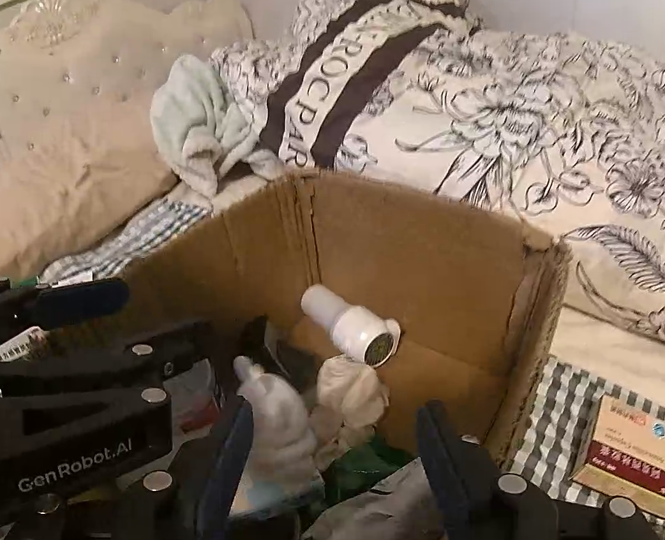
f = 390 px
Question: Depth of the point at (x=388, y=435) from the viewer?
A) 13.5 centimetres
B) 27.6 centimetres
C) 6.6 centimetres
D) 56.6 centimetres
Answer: B

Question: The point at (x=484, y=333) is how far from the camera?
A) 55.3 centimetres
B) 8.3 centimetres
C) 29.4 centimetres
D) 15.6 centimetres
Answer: C

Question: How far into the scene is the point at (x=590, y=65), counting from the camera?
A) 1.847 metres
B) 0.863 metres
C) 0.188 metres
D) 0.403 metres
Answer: D

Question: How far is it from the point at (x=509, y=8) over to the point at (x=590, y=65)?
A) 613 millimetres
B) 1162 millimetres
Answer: A

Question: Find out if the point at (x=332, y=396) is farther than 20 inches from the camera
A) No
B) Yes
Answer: A

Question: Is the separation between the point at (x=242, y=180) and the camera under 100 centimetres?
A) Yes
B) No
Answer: A

